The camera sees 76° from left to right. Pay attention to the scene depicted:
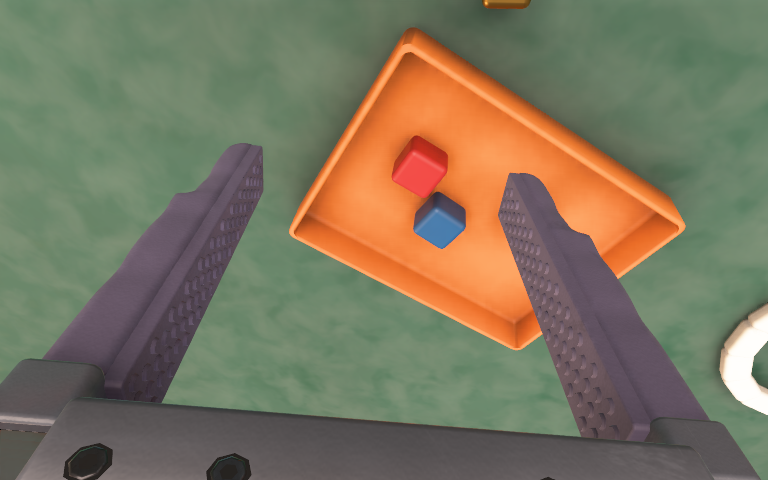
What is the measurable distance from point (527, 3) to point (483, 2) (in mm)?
26

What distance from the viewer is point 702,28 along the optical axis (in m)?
0.328

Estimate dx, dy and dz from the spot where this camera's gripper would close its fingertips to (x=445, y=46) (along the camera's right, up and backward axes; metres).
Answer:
(0.044, 0.120, -0.189)

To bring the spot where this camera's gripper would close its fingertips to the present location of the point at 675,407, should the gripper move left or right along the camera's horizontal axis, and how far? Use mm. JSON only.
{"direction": "right", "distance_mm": 49}

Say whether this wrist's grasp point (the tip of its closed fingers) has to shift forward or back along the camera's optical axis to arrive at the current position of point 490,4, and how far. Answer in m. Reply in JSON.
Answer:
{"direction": "forward", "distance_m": 0.136}

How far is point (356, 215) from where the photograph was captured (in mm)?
458

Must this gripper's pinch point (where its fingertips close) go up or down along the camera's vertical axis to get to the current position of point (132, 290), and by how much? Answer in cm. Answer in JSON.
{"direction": "down", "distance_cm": 2.9}

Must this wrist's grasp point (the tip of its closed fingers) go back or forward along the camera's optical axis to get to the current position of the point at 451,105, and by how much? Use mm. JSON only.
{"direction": "forward", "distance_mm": 211}

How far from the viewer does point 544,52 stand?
0.350 m

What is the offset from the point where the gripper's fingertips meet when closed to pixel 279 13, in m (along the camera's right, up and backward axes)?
(-0.075, 0.143, -0.189)

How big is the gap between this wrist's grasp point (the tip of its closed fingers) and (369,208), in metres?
0.284

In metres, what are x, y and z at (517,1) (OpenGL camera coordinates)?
(0.081, 0.144, -0.299)

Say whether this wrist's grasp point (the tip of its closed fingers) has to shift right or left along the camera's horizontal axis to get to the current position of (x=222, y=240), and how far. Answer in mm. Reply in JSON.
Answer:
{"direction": "left", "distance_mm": 41}

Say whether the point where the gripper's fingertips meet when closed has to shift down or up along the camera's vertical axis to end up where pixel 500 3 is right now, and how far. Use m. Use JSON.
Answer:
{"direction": "up", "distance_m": 0.125}

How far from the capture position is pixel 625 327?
0.329ft

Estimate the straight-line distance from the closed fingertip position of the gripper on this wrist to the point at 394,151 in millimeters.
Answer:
249

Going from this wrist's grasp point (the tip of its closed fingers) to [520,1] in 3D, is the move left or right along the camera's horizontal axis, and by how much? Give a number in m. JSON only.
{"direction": "right", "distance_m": 0.082}

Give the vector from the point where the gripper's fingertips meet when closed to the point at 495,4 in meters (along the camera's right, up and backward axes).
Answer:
(0.068, 0.124, -0.135)
